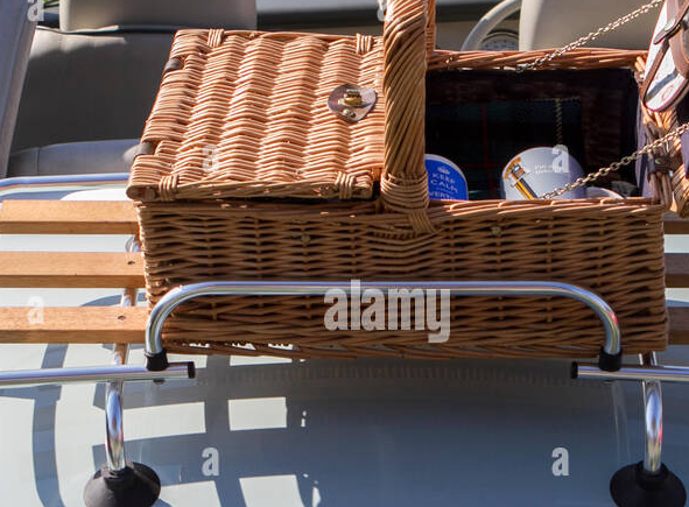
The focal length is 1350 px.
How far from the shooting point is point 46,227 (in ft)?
7.26

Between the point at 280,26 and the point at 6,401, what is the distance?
265 cm

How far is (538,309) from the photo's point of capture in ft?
5.83

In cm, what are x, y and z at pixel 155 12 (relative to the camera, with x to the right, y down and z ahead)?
(-45, -57, 330)

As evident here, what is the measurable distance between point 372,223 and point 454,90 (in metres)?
0.83

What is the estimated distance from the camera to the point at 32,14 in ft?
9.49

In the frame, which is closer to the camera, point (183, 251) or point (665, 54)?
point (183, 251)

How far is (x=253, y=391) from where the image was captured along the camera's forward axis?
6.71 feet

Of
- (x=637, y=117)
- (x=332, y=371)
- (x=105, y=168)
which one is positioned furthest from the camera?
(x=105, y=168)

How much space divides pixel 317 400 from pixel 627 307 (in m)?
0.50

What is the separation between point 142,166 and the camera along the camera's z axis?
5.79 feet

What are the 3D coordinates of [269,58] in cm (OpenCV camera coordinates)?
(-12, -30, 216)

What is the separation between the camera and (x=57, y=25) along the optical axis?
368 centimetres

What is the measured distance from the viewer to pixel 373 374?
205cm

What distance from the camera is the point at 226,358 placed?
7.01ft

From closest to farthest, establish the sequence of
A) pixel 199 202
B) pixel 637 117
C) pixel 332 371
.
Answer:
pixel 199 202
pixel 332 371
pixel 637 117

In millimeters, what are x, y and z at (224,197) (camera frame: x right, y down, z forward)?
(-150, -69, 1714)

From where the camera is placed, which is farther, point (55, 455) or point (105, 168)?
point (105, 168)

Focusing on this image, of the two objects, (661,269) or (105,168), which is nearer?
(661,269)

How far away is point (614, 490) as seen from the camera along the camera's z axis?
71.4 inches

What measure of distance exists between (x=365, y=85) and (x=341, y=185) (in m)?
0.39

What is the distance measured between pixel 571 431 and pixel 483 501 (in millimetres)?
204

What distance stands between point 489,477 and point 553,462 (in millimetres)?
99
